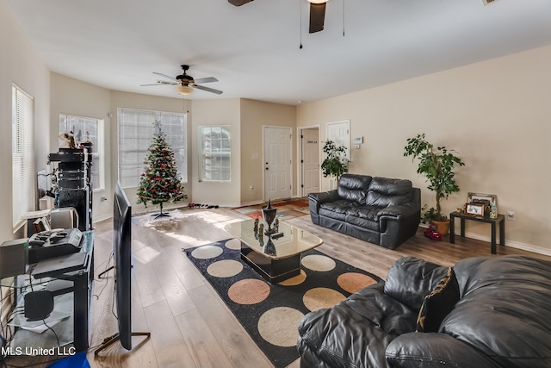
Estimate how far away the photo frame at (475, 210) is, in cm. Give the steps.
Opposite edges: (465, 208), (485, 210)
Physical size: about 29.0 cm
Size in the image = sqrt((485 - 465)^2 + (210 - 208)^2) = 20 px
Focal length: about 240 px
Depth = focal length * physical size / size in the image = 240 * 29.0 / 20 = 348.0 cm
